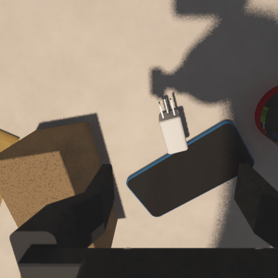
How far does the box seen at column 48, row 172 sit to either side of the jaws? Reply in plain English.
Roughly 4.1 inches left.
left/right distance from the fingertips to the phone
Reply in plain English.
Probably 1.5 inches right.
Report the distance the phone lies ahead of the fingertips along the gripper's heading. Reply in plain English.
That'd be 6.0 inches.
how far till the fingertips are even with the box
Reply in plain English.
Close to 2.9 inches.
